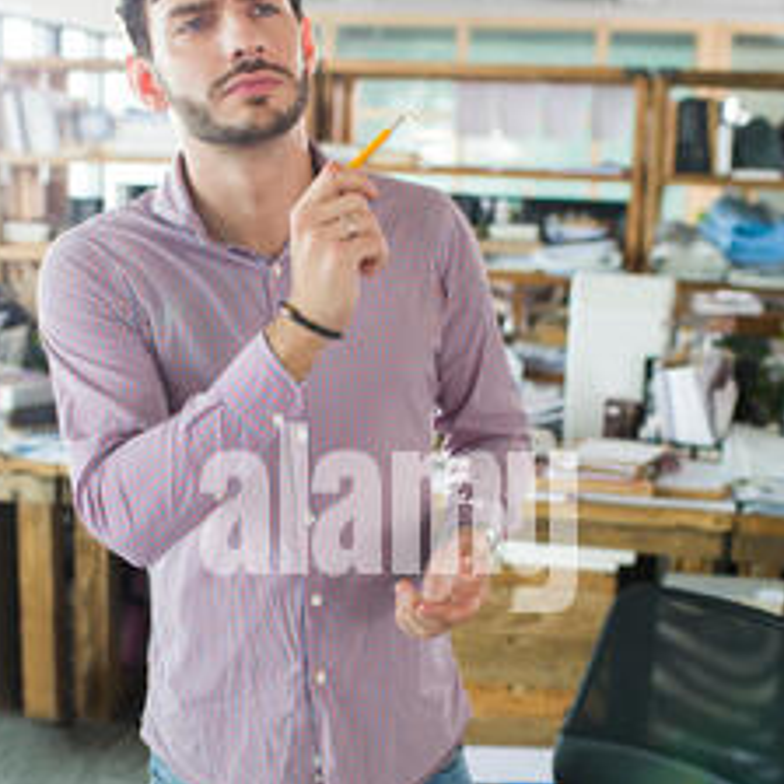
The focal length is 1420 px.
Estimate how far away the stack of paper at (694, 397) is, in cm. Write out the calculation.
Opposite edges: (697, 359), (697, 450)
Actual size ≈ 23.7 cm
Size in pixels = 450 − 359 = 91 px
Depth = focal length × actual size ÷ size in pixels = 1420 × 23.7 ÷ 91 = 369.8 cm
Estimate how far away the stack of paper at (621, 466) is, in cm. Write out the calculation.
Opposite edges: (576, 463), (678, 466)
Actual size ≈ 24.5 cm
Size in pixels = √((678 − 576)² + (466 − 463)²) = 102 px
Depth = focal length × actual size ÷ size in pixels = 1420 × 24.5 ÷ 102 = 341.1 cm
